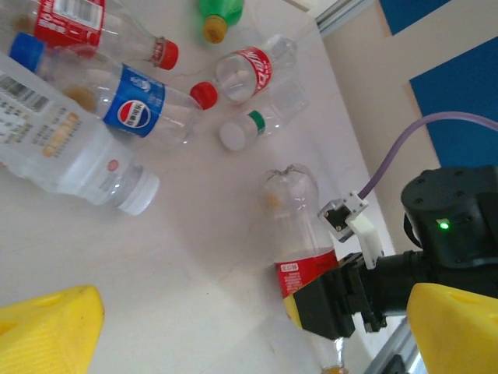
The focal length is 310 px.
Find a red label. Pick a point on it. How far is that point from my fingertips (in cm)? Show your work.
Where the fingertips would meet: at (254, 300), depth ≈ 9.4 cm
Red label: at (258, 58), depth ≈ 40.1 cm
Ahead = object depth - fingertip depth = 40.1 - 9.4 = 30.7 cm
Right of the fingertips ≈ 1.1 cm
Down from the fingertips ≈ -20.2 cm
Total distance = √(ahead² + right² + down²) = √(30.7² + 1.1² + (-20.2)²) = 36.8 cm
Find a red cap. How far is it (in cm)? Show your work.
Location: (205, 93)
Edges: (196, 84), (214, 104)
Apparent span = √((214 - 196)² + (104 - 84)²) = 27 px
Actual span ≈ 3.0 cm
Depth = focal length × actual span / apparent span = 310 × 3.0 / 27 = 34.4 cm
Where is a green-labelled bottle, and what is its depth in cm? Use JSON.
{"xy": [222, 15], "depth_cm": 40.8}
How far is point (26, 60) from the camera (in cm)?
22.4
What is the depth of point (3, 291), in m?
0.210
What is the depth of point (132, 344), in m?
0.256
